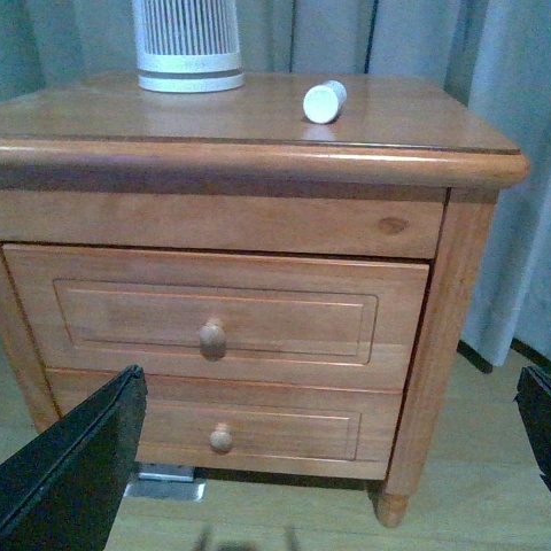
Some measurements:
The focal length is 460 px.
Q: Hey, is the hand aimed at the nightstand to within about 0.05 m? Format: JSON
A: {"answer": true}
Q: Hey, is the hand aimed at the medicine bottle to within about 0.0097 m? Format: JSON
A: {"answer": false}
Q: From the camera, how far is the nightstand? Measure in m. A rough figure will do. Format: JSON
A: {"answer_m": 0.33}
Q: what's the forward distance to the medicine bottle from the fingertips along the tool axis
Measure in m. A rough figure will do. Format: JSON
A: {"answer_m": 0.33}
